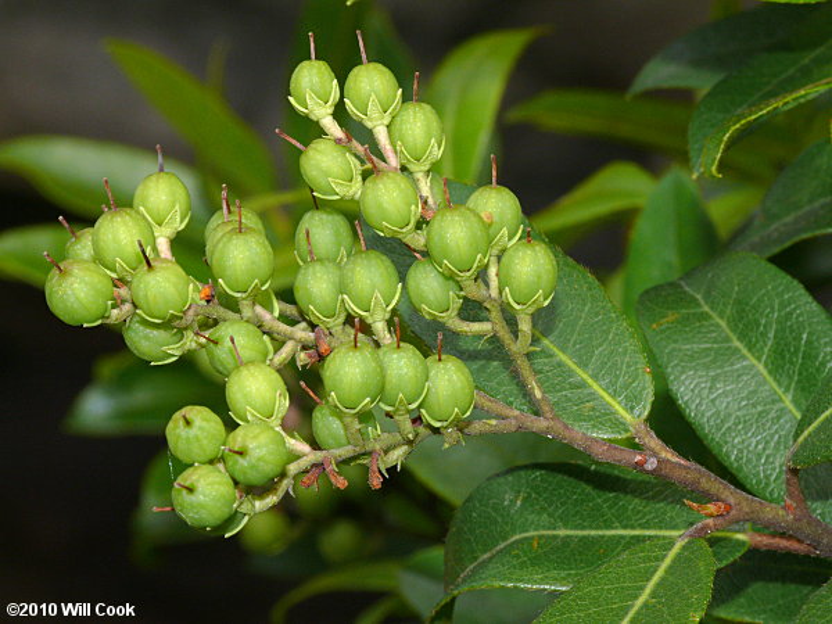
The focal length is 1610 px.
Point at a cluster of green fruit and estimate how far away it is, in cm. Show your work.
Position in the image: (325, 291)
Opposite edges: (154, 362), (512, 196)
Size in the image = √((512 − 154)² + (362 − 196)²) = 395 px
True size ≈ 3.4 cm
Depth = focal length × true size / size in the image = 1610 × 3.4 / 395 = 13.9 cm
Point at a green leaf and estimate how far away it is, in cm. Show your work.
Position in the image: (553, 526)
Opposite edges: (445, 551), (684, 495)
Size in the image = √((684 − 445)² + (551 − 495)²) = 245 px
True size ≈ 2.4 cm
Depth = focal length × true size / size in the image = 1610 × 2.4 / 245 = 15.8 cm
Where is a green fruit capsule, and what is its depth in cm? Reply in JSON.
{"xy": [527, 276], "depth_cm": 13.6}
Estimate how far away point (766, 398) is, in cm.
16.6
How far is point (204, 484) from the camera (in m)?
0.131
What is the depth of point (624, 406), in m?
0.155
